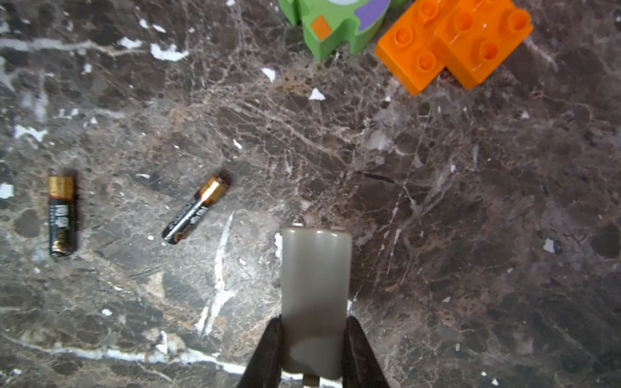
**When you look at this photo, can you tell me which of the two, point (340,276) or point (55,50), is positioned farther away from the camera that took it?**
point (55,50)

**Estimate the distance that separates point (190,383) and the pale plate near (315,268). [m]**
0.130

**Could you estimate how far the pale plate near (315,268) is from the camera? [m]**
0.079

